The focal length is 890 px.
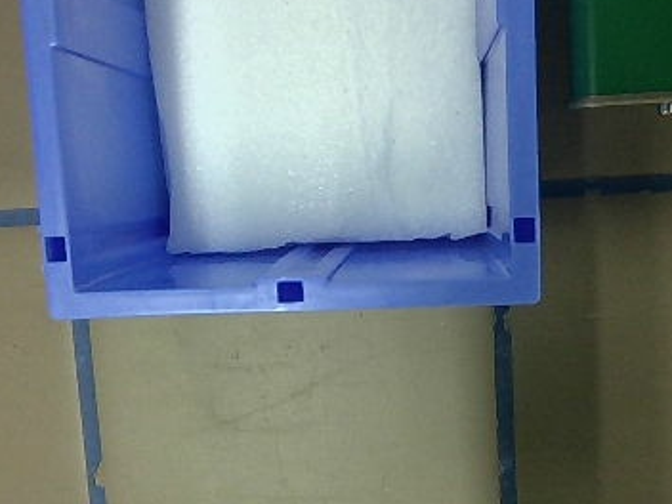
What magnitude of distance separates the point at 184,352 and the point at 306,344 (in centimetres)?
7.0

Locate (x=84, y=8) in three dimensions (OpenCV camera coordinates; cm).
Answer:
(-10.7, -10.4, 39.0)

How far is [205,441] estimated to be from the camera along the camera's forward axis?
0.512 m

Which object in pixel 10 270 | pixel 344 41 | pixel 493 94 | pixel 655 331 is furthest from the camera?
pixel 10 270

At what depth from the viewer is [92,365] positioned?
0.514m

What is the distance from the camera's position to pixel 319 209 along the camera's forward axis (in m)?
0.459

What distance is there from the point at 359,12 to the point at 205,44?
8.0 cm

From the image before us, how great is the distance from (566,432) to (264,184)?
21.8cm

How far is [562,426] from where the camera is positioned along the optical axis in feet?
1.612

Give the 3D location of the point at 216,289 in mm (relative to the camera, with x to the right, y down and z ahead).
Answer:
(-48, 15, 360)

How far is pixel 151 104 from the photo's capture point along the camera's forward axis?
466 millimetres

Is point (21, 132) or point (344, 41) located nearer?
point (344, 41)

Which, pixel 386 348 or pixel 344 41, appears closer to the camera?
pixel 344 41

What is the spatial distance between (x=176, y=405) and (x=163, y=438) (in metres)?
0.021

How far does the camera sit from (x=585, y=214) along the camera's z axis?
1.574ft

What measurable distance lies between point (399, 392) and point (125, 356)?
0.520ft

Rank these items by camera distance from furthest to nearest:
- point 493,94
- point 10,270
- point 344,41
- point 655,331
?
point 10,270 → point 655,331 → point 344,41 → point 493,94

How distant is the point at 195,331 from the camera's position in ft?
1.662

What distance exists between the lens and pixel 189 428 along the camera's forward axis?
512 millimetres

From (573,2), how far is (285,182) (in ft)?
0.540

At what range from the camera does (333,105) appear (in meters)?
0.454

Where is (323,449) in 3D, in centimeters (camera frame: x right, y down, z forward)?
(-0.7, 11.4, 50.5)
